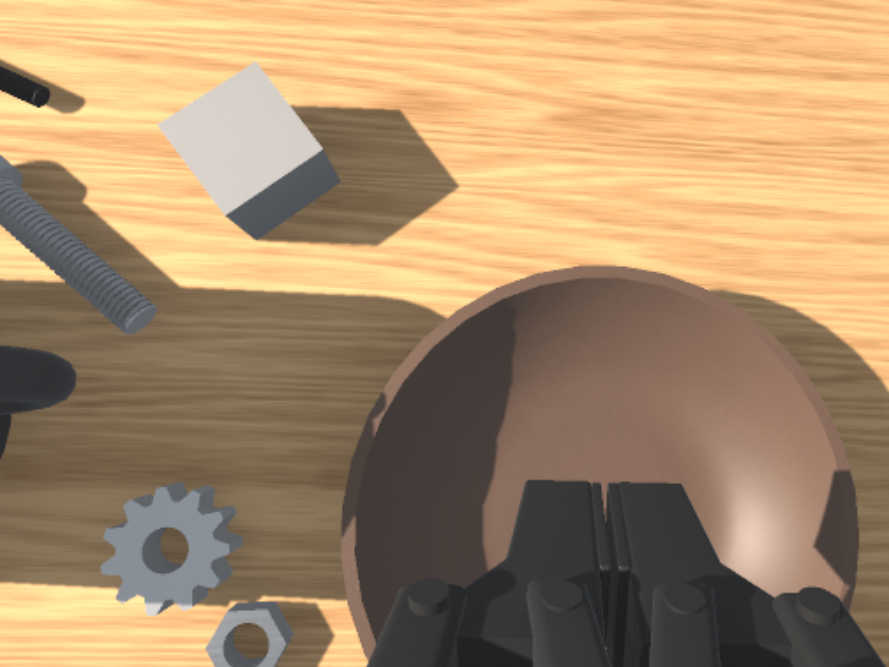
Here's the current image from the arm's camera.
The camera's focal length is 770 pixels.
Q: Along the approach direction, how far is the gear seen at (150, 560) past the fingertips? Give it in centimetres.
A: 5.3 cm ahead.
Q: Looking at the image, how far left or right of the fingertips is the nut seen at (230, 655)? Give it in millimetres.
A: Should be 84 mm left.
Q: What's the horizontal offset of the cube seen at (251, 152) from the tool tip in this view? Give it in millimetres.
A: For the cube seen at (251, 152): 78 mm left.
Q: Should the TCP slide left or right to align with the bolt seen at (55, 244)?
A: Left.
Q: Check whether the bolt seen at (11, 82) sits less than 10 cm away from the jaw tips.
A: no
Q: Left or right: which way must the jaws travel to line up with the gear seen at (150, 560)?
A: Easy: left.
